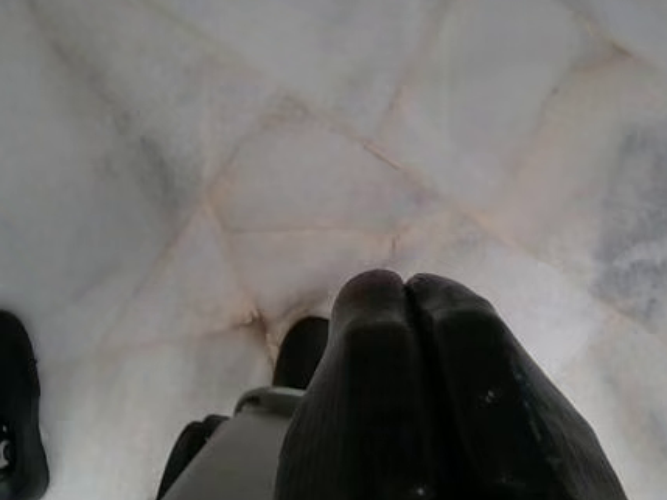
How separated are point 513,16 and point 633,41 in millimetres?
135

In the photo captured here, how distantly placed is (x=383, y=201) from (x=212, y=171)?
0.182m

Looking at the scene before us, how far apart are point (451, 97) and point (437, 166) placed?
3.07 inches

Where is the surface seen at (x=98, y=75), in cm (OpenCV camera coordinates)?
(-24.9, -18.6, 66.8)

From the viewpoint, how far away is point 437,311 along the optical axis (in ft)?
0.254

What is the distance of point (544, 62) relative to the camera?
676mm

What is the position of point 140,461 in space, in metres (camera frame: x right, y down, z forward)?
(-0.194, 0.214, 0.630)

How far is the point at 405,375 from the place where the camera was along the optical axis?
0.213ft

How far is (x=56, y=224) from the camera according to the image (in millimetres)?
653

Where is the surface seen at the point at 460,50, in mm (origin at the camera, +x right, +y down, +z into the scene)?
(138, -215, 674)

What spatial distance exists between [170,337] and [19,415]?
0.157 metres

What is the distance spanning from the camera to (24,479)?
597 millimetres

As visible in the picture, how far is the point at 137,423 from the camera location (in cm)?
63.3

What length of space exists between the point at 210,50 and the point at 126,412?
0.388 meters

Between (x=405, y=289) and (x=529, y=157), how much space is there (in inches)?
24.16

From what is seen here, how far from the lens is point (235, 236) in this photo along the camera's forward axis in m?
0.652

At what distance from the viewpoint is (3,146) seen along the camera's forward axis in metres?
0.660

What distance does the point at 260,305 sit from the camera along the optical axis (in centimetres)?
64.5
